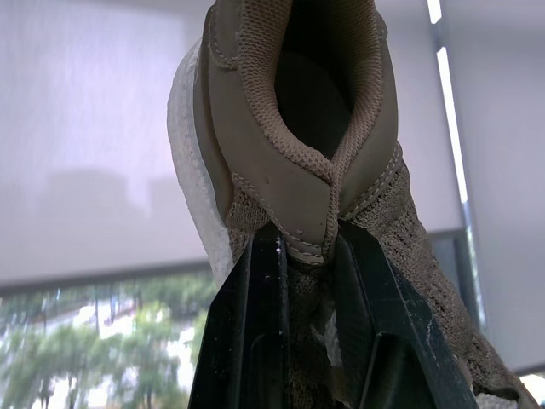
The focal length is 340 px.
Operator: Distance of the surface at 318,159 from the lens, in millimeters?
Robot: 74
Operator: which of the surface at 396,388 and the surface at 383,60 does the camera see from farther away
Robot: surface at 383,60
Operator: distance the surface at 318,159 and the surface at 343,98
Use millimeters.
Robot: 42
